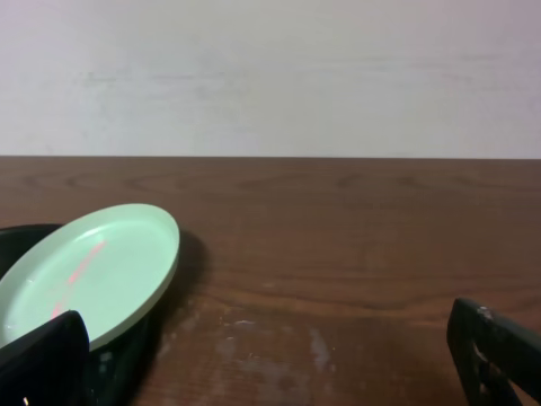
In this image, the depth of the point at (322,302) is roughly 34.0 centimetres.
Depth-wise, of the point at (242,332) and the point at (0,208), the nearer is the point at (242,332).
Between the point at (520,212) and the point at (528,94), the distance is 19.1 centimetres.
Relative to the camera, the point at (351,49) is deeper than the point at (520,212) by 7.7 centimetres.
From the viewpoint of this photo, the point at (511,232) is 41.9 centimetres away.
